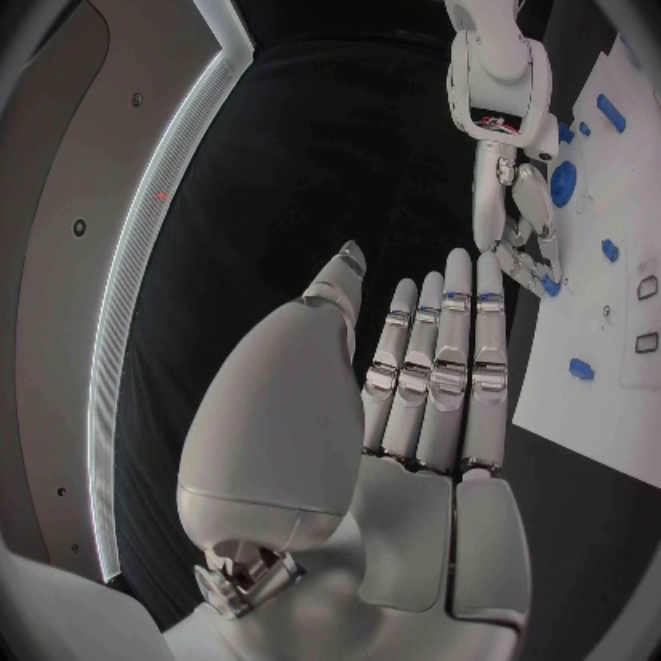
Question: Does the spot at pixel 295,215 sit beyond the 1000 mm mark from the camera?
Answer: No.

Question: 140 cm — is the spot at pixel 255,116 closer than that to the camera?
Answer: Yes.

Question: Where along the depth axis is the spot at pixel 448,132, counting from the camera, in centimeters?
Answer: Depth: 57.1 cm.

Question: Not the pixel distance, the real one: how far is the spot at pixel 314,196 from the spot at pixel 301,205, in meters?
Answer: approx 0.050 m

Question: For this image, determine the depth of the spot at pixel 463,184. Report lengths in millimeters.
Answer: Close to 544 mm.

